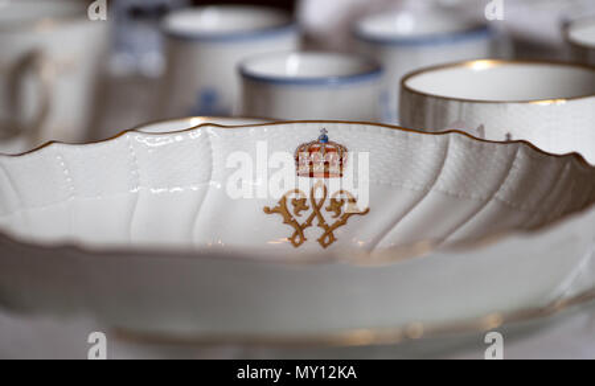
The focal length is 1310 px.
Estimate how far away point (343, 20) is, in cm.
93.8
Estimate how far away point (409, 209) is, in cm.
52.8
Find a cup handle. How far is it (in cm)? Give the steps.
Location: (44, 94)
Opposite edges: (28, 136), (35, 50)
Size in the image = sqrt((35 - 28)^2 + (136 - 50)^2) = 86 px
Real size: about 5.2 cm
Distance = focal length * real size / size in the image = 1310 * 5.2 / 86 = 79.2 cm
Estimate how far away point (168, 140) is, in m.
0.539
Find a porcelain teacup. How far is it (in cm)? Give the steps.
Location: (217, 54)
Opposite edges: (160, 101), (275, 9)
Size in the image = sqrt((275 - 160)^2 + (101 - 9)^2) = 147 px
Real size: about 8.5 cm
Distance = focal length * real size / size in the image = 1310 * 8.5 / 147 = 75.7 cm
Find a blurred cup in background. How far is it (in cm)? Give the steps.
Location: (311, 86)
Opposite edges: (242, 85), (378, 89)
Size in the image = sqrt((378 - 242)^2 + (89 - 85)^2) = 136 px
Real size: about 6.9 cm
Distance = focal length * real size / size in the image = 1310 * 6.9 / 136 = 66.5 cm
